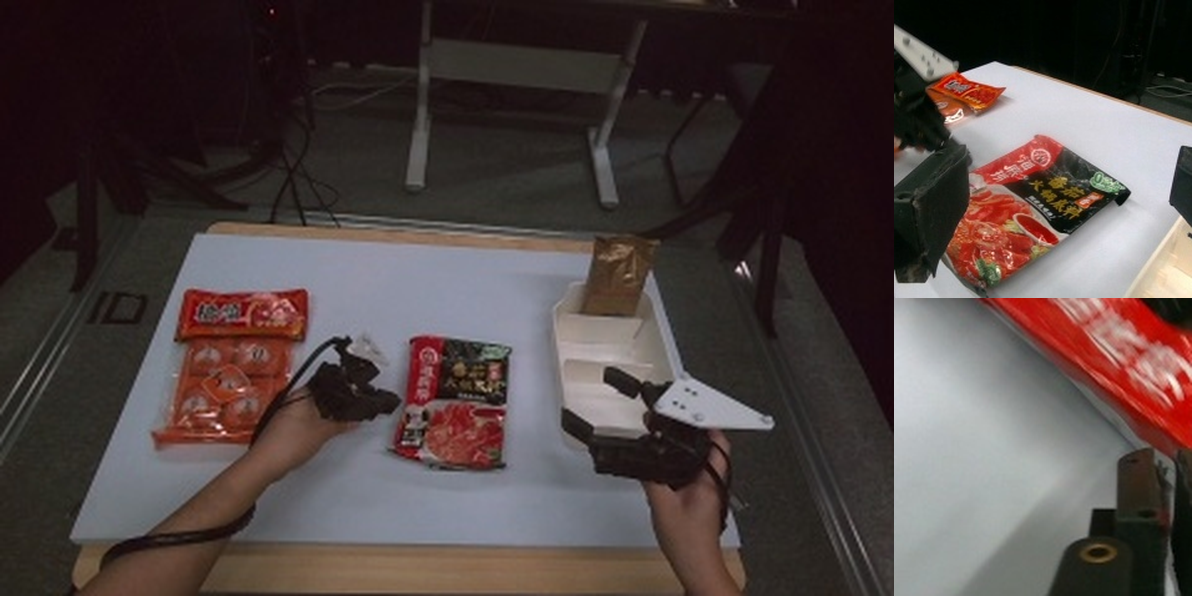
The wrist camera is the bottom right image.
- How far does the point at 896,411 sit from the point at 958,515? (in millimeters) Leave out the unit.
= 41
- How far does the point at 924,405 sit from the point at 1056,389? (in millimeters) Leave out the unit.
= 43
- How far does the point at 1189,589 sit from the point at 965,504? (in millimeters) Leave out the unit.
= 79
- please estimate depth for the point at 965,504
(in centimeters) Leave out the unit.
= 13.5
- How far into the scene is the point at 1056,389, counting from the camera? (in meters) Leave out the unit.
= 0.150
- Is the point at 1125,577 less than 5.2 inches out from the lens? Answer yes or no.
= yes
